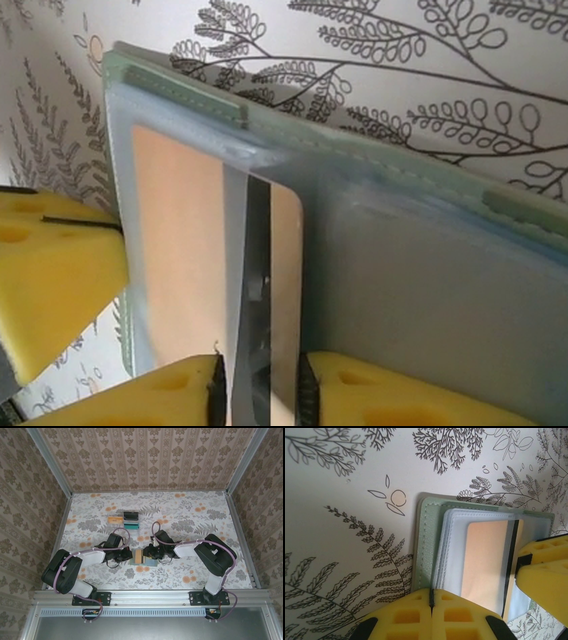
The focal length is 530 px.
Prompt: How far past the fingertips, in the pointing direction, is the credit card located at (x=187, y=244)? Use cm. Return JSON.
Response: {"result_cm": 3.2}

Prompt: State the up/down offset of the credit card located at (x=187, y=244) from the gripper's pointing line in the gripper's own frame. Use cm. Return JSON. Use signs: + is down.
Response: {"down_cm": -0.8}

Prompt: need to line the fingers up with the credit card located at (x=187, y=244), which way, left or right? Return JSON.
Response: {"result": "left"}

